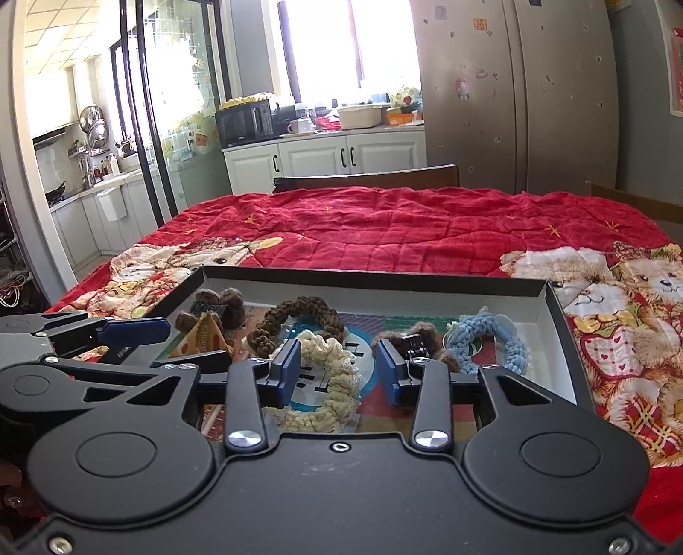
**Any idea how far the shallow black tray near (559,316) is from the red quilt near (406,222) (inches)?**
Around 11.0 inches.

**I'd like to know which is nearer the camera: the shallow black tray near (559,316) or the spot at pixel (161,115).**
The shallow black tray near (559,316).

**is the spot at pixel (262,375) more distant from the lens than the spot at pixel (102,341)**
No.

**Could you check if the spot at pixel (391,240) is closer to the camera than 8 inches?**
No.

